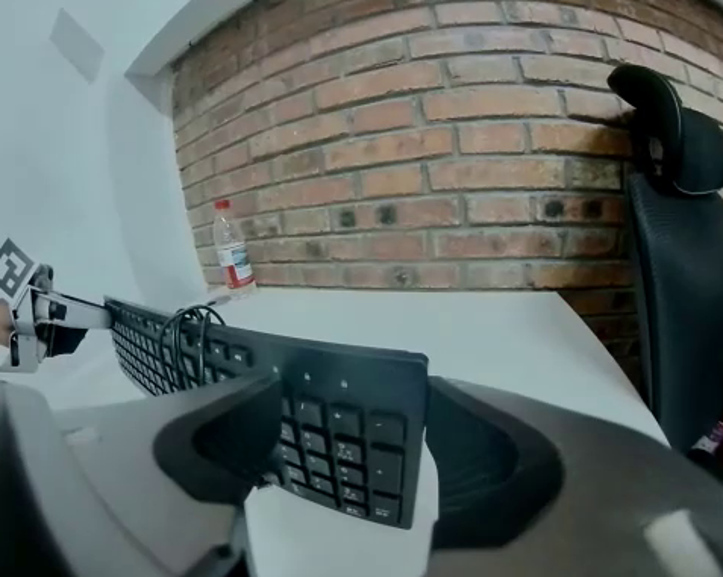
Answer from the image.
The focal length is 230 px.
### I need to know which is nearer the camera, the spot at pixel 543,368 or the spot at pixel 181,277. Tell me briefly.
The spot at pixel 543,368 is closer.

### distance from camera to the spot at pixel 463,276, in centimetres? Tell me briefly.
Depth: 39.5 centimetres.

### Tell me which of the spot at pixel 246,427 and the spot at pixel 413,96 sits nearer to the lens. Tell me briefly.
Going with the spot at pixel 246,427.

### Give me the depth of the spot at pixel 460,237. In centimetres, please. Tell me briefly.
About 37.0 centimetres from the camera.

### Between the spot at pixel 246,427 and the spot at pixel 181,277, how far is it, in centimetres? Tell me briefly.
Close to 69.8 centimetres.

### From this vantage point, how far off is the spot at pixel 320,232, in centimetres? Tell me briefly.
About 44.7 centimetres.

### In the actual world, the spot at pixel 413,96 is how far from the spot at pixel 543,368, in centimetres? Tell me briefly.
About 42.9 centimetres apart.

